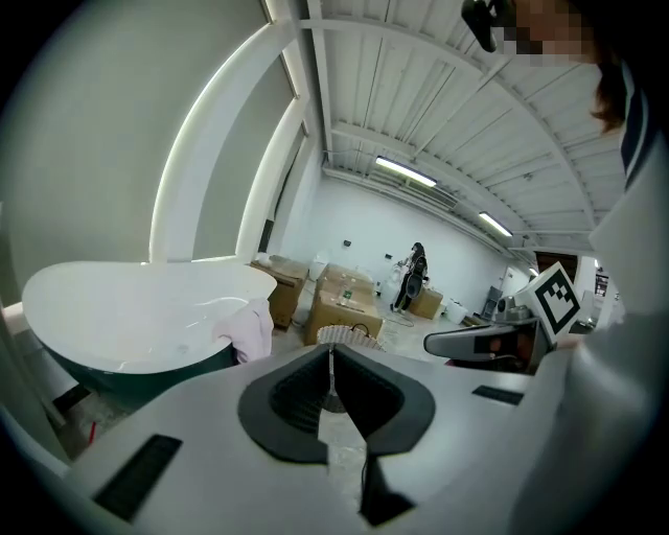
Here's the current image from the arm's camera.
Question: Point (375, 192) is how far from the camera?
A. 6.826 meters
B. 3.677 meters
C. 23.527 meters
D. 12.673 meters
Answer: B. 3.677 meters

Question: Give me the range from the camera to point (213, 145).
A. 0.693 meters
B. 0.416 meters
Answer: A. 0.693 meters

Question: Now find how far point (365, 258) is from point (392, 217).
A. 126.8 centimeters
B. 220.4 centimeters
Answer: A. 126.8 centimeters

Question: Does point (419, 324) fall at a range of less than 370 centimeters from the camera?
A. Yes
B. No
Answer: A. Yes

